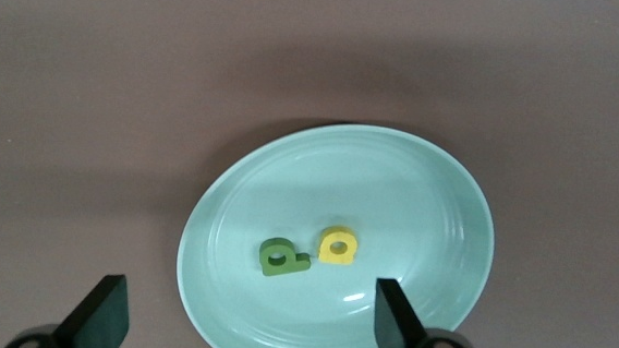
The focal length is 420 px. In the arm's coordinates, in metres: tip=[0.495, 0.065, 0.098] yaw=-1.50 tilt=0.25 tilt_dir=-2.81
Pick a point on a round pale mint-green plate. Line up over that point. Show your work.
Round pale mint-green plate: pixel (421, 198)
Going straight down, the gripper lands at: (252, 176)
Gap right in the picture: about 0.108 m
Gap up in the picture: about -0.022 m
Picture right, in the arm's axes = (cos(yaw), sin(yaw)) = (cos(-1.50), sin(-1.50)) = (0.071, -0.997)
Picture up, in the arm's axes = (-sin(yaw), cos(yaw)) = (0.997, 0.071)
Move = gap right * picture right + gap up * picture up = 0.108 * (0.071, -0.997) + (-0.022) * (0.997, 0.071) = (-0.014, -0.109) m
Target = tip + move = (0.495, 0.065) + (-0.014, -0.109) = (0.481, -0.044) m
Length of the move = sqrt((-0.014)^2 + (-0.109)^2) = 0.110 m
Lined up before the move (within 0.02 m)? 0.110 >= 0.02, so no
